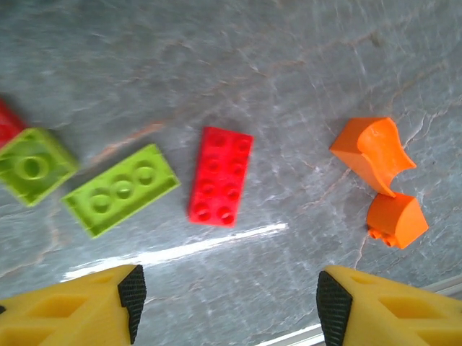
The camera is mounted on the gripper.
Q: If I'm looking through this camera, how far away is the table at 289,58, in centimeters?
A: 20.3 cm
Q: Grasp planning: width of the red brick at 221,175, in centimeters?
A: 3.2 cm
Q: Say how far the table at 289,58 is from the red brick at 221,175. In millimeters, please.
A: 98 mm
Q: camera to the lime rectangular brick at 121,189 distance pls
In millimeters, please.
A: 179 mm
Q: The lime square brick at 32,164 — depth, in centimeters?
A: 15.6 cm
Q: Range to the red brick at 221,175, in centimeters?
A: 18.5 cm
